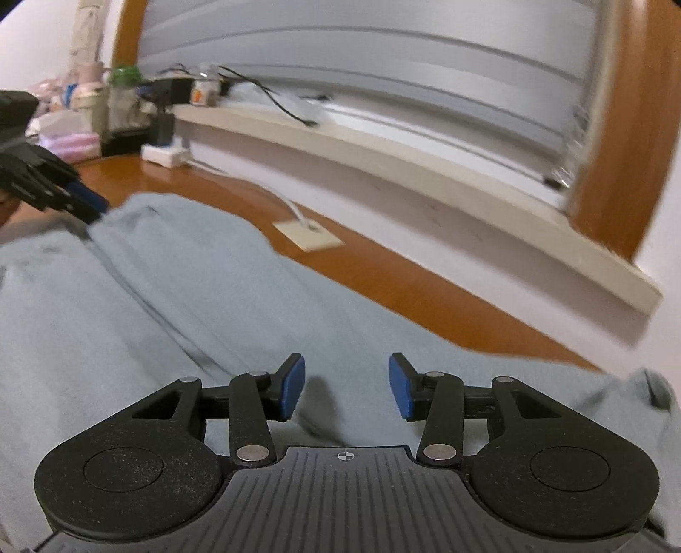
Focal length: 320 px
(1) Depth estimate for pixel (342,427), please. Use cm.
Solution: 14.2 cm
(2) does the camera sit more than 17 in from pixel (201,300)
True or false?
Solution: False
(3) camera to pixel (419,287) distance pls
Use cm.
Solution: 31.5 cm
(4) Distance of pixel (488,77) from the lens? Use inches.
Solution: 11.7 in
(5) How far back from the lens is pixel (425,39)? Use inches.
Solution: 12.5 in
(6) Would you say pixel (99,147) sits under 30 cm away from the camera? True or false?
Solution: False
